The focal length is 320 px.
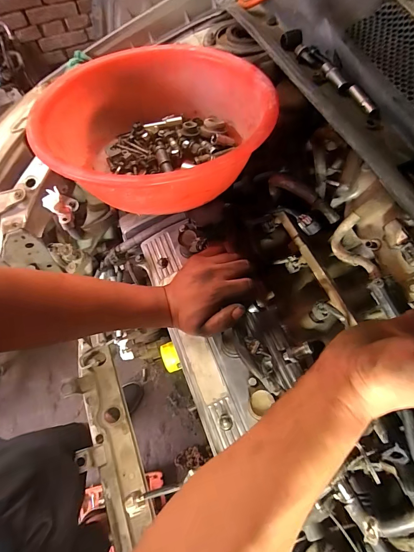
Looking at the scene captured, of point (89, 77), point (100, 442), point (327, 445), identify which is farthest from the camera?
point (100, 442)

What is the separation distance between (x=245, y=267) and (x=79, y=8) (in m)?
1.81

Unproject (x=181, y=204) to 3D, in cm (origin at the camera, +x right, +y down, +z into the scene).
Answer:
(-3.7, -10.5, 47.1)

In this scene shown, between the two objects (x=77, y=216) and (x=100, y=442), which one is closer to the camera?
(x=77, y=216)

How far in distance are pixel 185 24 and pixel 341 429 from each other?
2.367ft

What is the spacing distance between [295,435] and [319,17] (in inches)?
19.48

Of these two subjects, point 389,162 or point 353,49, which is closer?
point 389,162

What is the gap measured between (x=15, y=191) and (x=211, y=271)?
1.237 feet

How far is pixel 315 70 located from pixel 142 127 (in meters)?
0.32

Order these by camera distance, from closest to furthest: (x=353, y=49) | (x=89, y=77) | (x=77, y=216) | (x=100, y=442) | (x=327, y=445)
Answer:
(x=327, y=445)
(x=353, y=49)
(x=89, y=77)
(x=77, y=216)
(x=100, y=442)

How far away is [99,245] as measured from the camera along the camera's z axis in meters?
0.75

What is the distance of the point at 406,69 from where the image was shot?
32.7 cm

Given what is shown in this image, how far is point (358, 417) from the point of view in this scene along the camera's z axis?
266mm

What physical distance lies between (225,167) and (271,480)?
0.34m

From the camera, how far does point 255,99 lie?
52.1 cm

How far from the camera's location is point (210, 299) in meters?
0.42

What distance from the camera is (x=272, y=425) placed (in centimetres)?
28.6

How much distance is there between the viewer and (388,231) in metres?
0.44

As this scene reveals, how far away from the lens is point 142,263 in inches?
23.57

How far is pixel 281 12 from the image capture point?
49.6 cm

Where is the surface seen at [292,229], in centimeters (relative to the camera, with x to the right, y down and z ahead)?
(14.5, -7.9, 54.2)

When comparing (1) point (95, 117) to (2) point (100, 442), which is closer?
(1) point (95, 117)

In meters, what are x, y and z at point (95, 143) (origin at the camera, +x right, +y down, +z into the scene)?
(-0.209, -0.250, 0.604)
